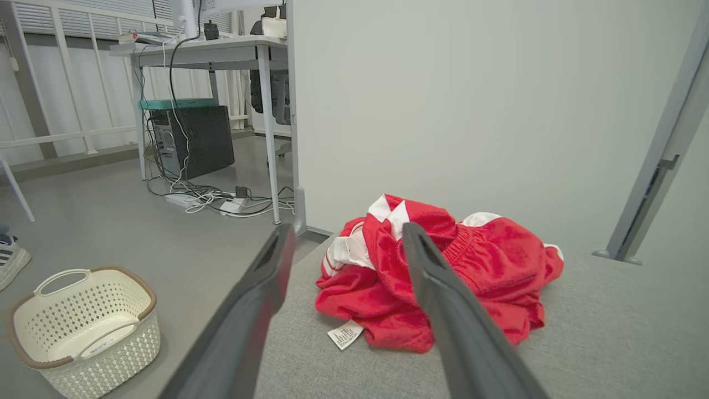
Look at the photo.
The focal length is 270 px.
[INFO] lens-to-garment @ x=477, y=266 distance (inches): 10.3
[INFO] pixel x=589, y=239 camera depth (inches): 26.7
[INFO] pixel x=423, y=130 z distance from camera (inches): 29.5
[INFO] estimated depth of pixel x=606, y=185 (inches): 24.6
